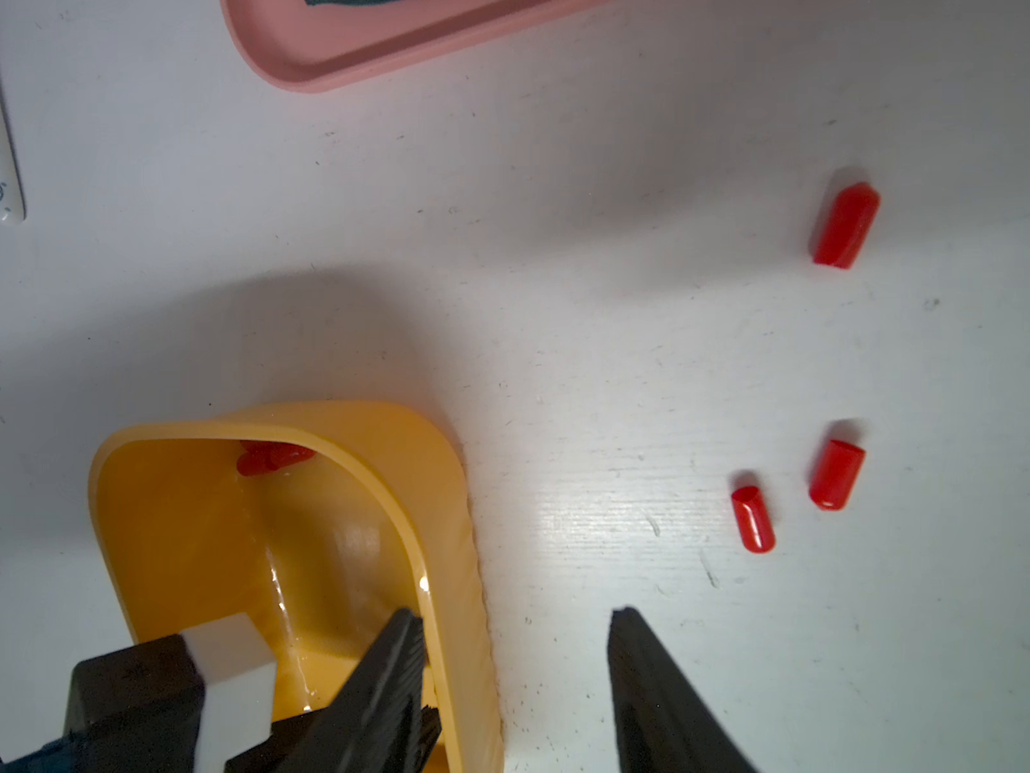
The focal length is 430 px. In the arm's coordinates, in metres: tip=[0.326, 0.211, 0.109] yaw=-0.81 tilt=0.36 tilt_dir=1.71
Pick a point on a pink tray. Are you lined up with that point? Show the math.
Pink tray: at (313, 49)
Spot straight below the gripper: (578, 453)
Offset right in the picture: about -0.113 m
Offset up in the picture: about 0.150 m
Picture right, in the arm's axes = (cos(yaw), sin(yaw)) = (cos(-0.81), sin(-0.81)) = (0.689, -0.724)
Picture up, in the arm's axes = (-sin(yaw), cos(yaw)) = (0.724, 0.689)
Move = offset right * picture right + offset up * picture up = -0.113 * (0.689, -0.724) + 0.150 * (0.724, 0.689) = (0.031, 0.185) m
New position = tip + move = (0.326, 0.211) + (0.031, 0.185) = (0.357, 0.396) m
Distance to move = sqrt(0.031^2 + 0.185^2) = 0.188 m
Lined up (within 0.02 m)? 0.188 >= 0.02, so no
